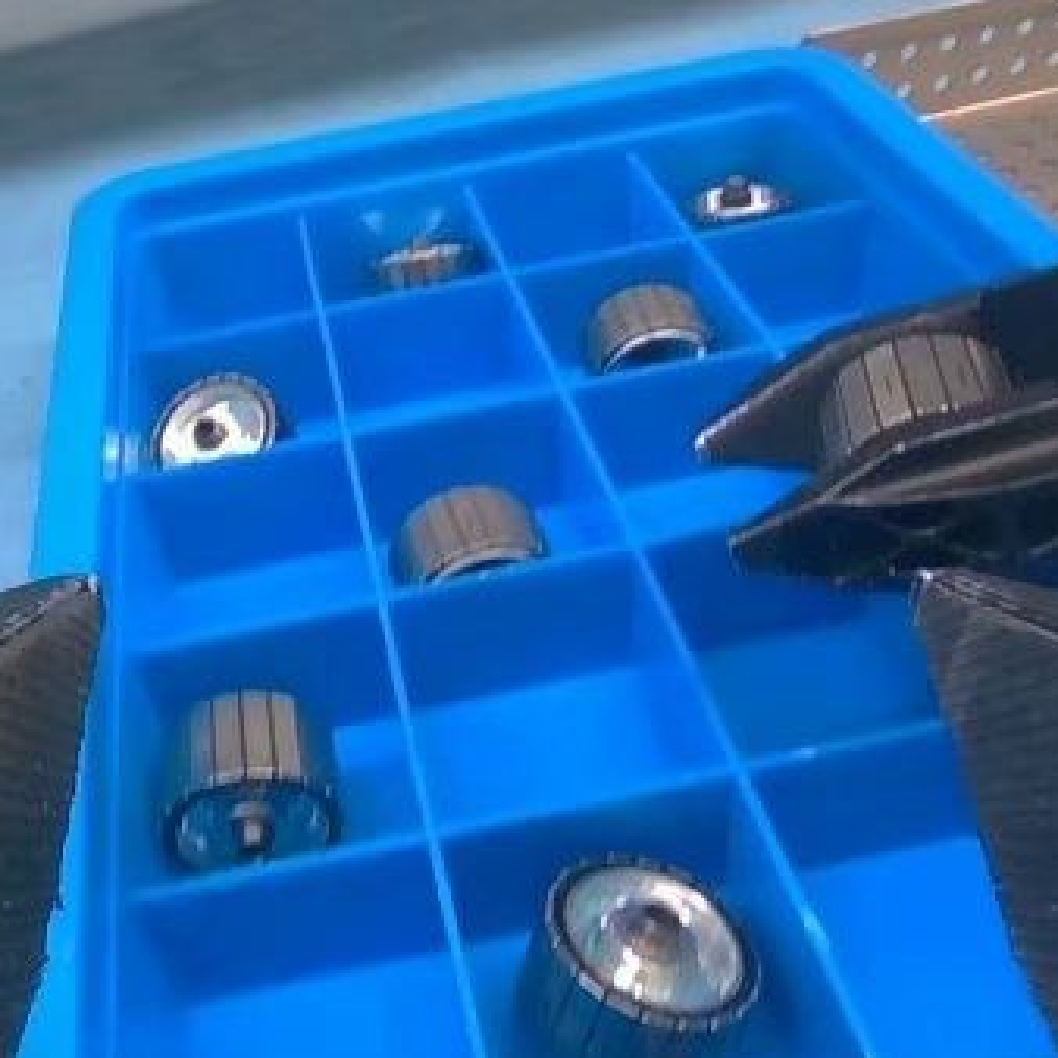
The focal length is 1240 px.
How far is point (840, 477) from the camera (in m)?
0.191
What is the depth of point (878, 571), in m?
0.198
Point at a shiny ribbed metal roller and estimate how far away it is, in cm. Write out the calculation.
Location: (636, 984)
Edges: (530, 944), (738, 1022)
Span in the image = √((738 − 530)² + (1022 − 944)²) = 222 px
Real span ≈ 3.3 cm
Distance = focal length × real span / span in the image = 1240 × 3.3 / 222 = 18.4 cm
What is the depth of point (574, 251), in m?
0.384
